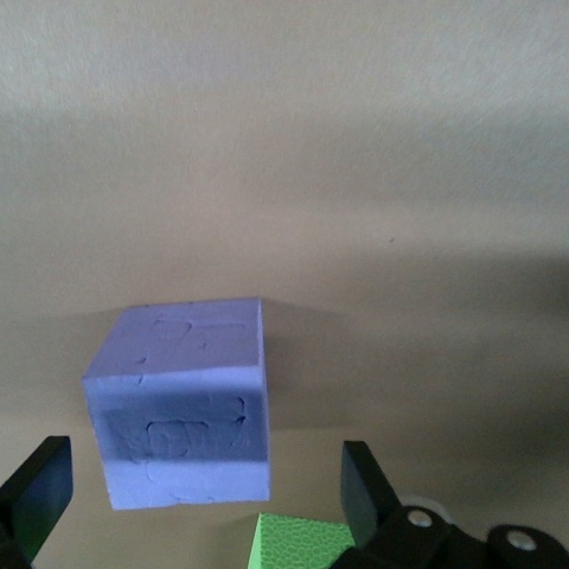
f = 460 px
(1) What left-right shift would put the TCP in line with the purple block located at column 176, row 379?
Solution: Should be 0.4 in to the left.
(2) What left-right shift would put the TCP in line with the green block located at column 286, row 542?
Solution: Should be 1.4 in to the right.
(3) In its own camera frame, must the tool tip rise or drop to point straight at the green block located at column 286, row 542?
Solution: Down in the wrist-cam view.
(4) State the up/down offset of the purple block located at column 176, row 379 from the gripper's pointing line in the tool frame.
Solution: Offset is 1.3 in up.
